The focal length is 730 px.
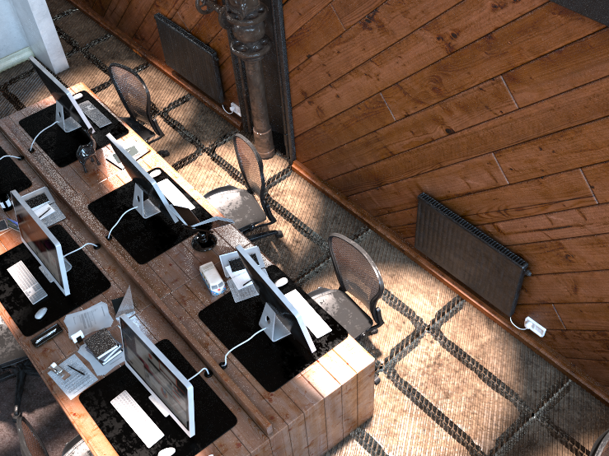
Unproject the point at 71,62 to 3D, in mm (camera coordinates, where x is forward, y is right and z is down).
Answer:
(8571, -2697, -1917)

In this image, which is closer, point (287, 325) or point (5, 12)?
point (287, 325)

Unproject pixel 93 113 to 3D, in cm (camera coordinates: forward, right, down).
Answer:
(664, -190, -103)

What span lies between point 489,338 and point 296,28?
2885 millimetres

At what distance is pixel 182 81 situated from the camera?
26.5ft

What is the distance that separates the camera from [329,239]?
5.15 m

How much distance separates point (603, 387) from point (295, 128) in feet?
11.2

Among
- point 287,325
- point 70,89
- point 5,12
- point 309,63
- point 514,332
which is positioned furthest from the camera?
point 5,12

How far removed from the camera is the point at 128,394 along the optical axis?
4.62m

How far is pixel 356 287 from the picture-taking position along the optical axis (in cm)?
525

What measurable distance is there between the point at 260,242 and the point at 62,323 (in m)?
1.99

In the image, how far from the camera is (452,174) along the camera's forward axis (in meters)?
5.30

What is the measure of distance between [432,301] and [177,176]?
2323mm

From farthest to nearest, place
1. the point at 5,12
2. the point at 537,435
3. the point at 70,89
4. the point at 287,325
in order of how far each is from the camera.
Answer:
1. the point at 5,12
2. the point at 70,89
3. the point at 537,435
4. the point at 287,325

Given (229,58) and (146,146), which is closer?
(146,146)

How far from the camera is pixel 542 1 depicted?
12.9 feet

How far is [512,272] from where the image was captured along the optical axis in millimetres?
5205

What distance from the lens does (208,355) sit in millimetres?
4715

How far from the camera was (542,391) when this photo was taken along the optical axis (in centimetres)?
531

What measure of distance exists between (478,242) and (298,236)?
1.77 m

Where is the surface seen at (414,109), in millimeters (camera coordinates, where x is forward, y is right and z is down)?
(5250, 782, -848)

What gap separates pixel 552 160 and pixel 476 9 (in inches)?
39.8

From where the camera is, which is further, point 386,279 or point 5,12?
point 5,12
